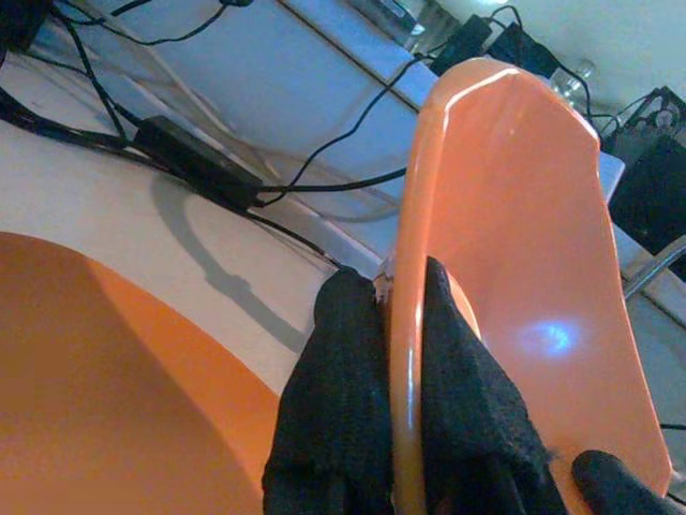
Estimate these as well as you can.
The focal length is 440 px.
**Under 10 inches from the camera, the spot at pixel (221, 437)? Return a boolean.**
true

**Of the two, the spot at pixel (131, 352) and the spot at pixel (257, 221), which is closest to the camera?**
the spot at pixel (131, 352)

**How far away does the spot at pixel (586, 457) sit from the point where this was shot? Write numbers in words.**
seven inches

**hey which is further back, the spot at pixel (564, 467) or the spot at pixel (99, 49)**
the spot at pixel (99, 49)

